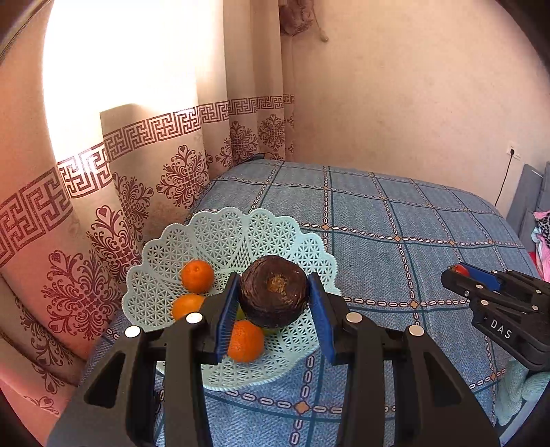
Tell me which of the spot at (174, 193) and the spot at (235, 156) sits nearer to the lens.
spot at (174, 193)

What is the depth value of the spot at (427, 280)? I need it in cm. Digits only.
23.1

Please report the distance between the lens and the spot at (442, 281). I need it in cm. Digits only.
14.8

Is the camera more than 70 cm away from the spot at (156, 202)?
No.

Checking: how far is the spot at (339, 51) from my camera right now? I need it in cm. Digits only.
74.6

